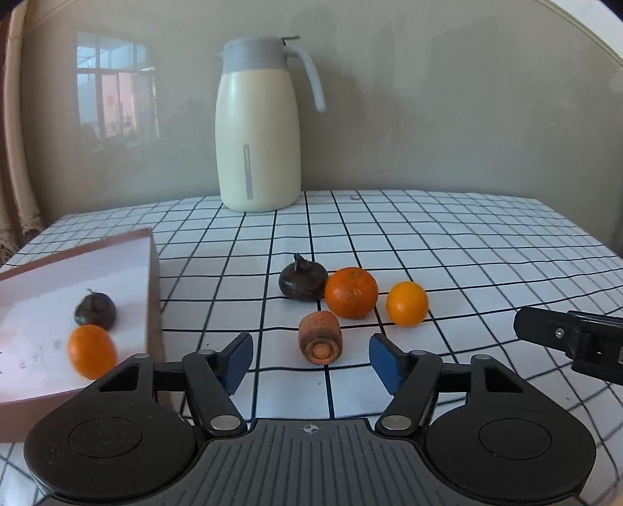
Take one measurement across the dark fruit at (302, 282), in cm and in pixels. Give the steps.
True size ≈ 3.6 cm
Edge pixels: (295, 299), (312, 261)
Size in the image = √((312 − 295)² + (299 − 261)²) = 42 px
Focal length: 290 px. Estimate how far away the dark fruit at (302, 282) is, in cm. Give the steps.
Distance from the camera = focal length × true size ÷ size in the image = 290 × 3.6 ÷ 42 = 24.9 cm
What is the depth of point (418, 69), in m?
0.423
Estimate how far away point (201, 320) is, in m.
0.229
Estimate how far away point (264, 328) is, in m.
0.224
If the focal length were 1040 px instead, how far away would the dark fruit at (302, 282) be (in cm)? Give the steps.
Distance from the camera = focal length × true size ÷ size in the image = 1040 × 3.6 ÷ 42 = 89.1 cm
